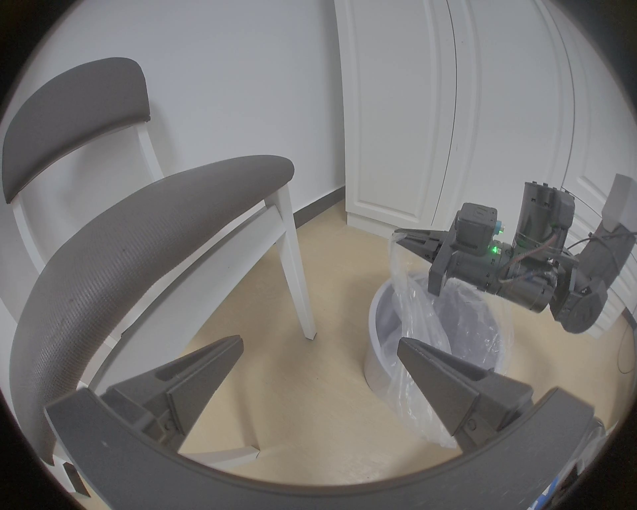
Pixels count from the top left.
Depth check: is the point at 283,196 in front of the point at 398,212 from the camera's point of view?
[A] No
[B] Yes
B
I'd like the distance from the camera to the point at 269,381.
[A] 36.4 cm
[B] 15.7 cm
[C] 10.3 cm
[D] 23.9 cm
A
distance camera the point at 306,102
[A] 14.5 cm
[B] 30.8 cm
[C] 65.6 cm
[D] 6.8 cm
C
